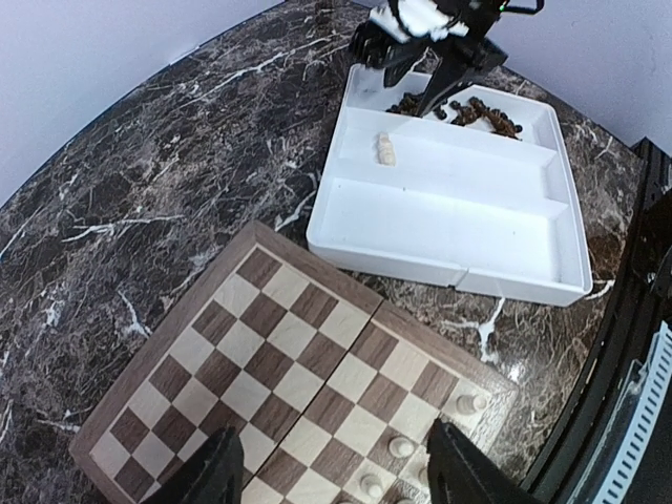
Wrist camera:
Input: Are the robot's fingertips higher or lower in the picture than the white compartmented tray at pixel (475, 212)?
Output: lower
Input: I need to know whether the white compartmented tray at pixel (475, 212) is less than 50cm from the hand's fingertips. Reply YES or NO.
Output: YES
